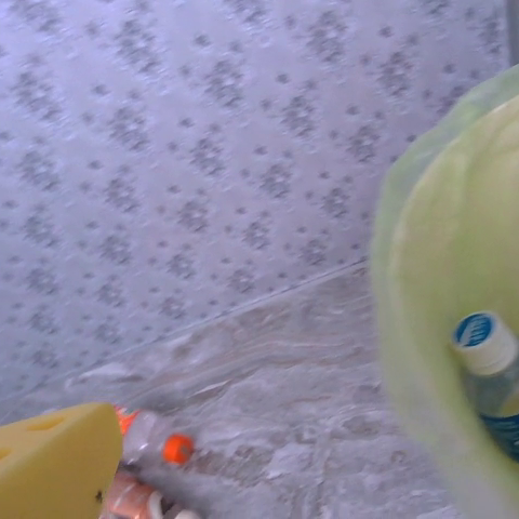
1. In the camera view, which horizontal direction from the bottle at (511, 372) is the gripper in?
left
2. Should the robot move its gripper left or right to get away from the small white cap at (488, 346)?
left
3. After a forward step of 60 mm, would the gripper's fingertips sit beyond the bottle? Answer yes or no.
no
